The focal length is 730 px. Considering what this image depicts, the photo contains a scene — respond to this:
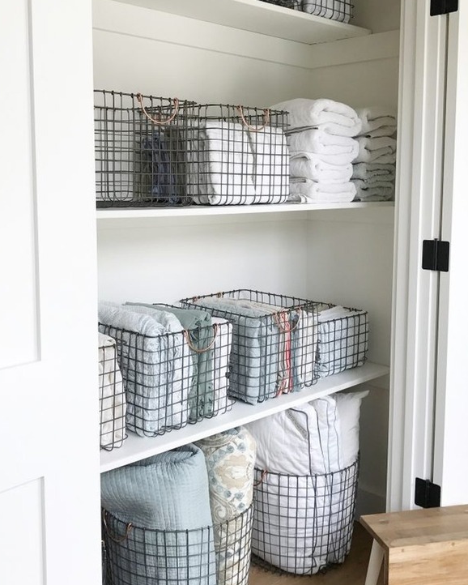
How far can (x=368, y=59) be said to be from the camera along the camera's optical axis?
8.18 ft

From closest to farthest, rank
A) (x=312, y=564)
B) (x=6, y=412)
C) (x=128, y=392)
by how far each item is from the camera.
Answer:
(x=6, y=412)
(x=128, y=392)
(x=312, y=564)

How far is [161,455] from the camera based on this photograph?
195cm

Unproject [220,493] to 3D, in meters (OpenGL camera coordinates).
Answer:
(-0.04, -0.56, -2.04)

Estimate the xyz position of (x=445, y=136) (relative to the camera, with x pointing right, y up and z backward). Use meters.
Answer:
(0.58, 0.43, -2.01)

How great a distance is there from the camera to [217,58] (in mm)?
2349

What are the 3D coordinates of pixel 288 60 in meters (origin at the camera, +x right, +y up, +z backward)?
(0.19, 0.82, -2.57)

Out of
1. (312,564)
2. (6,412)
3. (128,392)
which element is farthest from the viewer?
(312,564)

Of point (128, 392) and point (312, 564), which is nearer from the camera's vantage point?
point (128, 392)

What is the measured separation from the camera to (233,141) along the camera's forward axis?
6.46ft

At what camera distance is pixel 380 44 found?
8.03 ft

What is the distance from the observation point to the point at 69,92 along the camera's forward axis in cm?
121

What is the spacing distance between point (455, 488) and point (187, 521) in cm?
84

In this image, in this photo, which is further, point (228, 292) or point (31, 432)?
point (228, 292)

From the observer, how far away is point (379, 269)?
255 centimetres

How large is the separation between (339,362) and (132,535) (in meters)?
0.90

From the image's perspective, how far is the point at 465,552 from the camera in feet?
6.34

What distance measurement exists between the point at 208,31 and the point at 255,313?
899 mm

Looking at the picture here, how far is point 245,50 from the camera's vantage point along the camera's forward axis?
2.41 metres

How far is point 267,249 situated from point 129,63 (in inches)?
33.4

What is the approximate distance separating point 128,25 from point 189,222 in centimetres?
62

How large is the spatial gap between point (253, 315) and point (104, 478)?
2.06ft

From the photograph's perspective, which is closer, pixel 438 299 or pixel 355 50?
pixel 438 299
